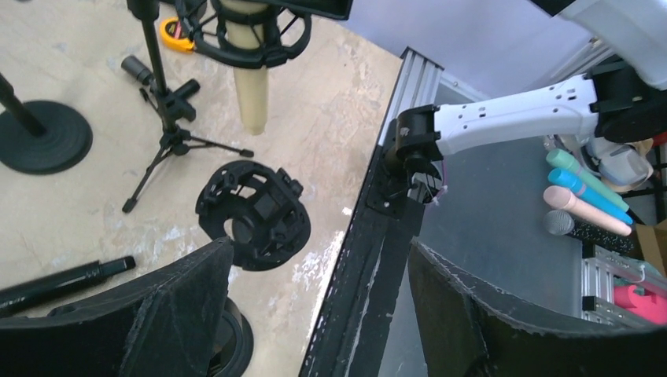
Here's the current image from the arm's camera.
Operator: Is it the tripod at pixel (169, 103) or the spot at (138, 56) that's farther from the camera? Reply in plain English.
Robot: The spot at (138, 56).
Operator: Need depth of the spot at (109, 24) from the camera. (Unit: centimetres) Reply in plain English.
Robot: Roughly 55.3 cm.
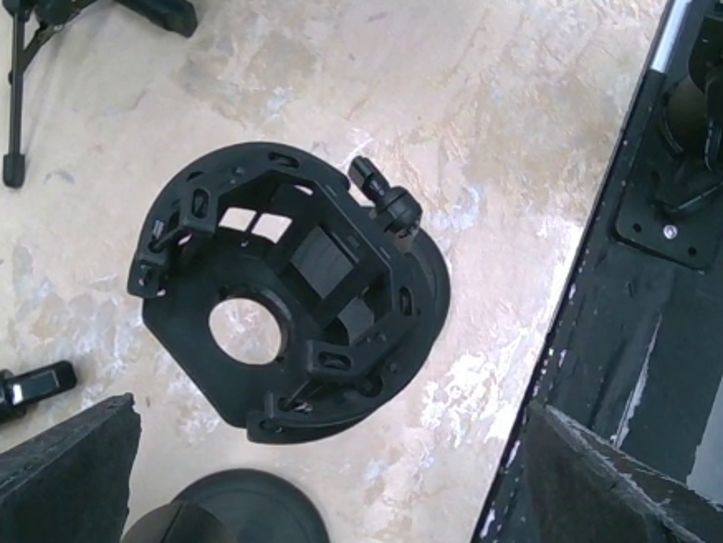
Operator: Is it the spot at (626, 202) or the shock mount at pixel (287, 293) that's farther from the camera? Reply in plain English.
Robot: The spot at (626, 202).
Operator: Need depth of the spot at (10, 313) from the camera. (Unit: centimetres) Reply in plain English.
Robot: Roughly 44.8 cm.
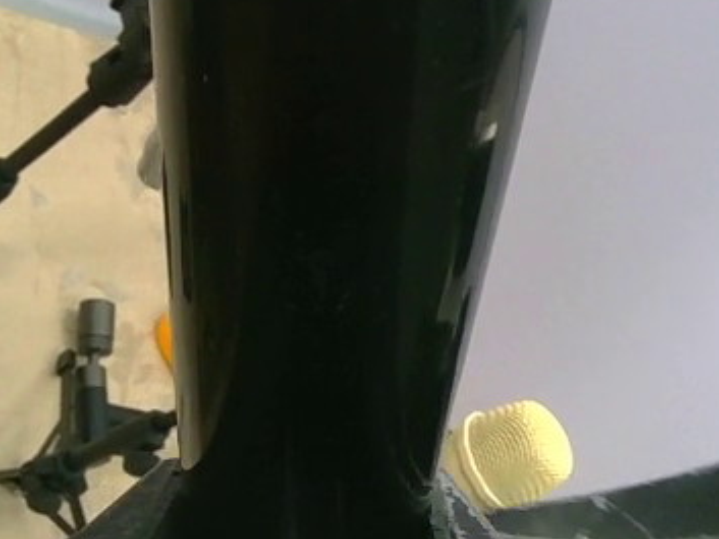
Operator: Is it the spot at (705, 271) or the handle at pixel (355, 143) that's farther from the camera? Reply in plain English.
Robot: The spot at (705, 271).
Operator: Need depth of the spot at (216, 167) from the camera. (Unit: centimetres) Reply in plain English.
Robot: Roughly 7.7 cm.
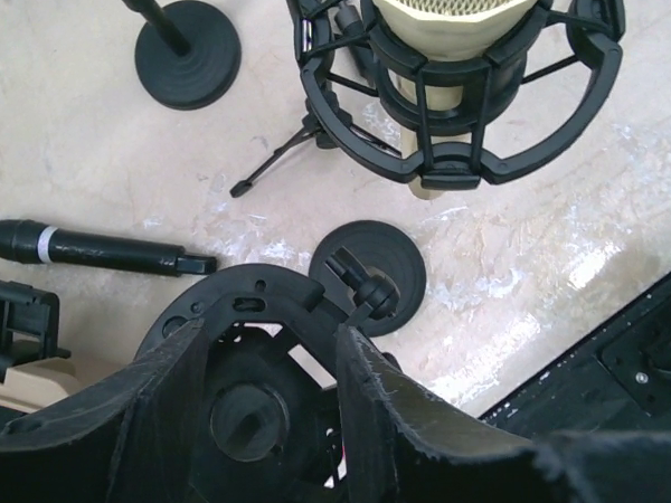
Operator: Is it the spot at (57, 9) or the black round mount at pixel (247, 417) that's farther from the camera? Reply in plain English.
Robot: The spot at (57, 9).
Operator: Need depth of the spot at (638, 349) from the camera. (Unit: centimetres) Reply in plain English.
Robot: Roughly 43.6 cm.
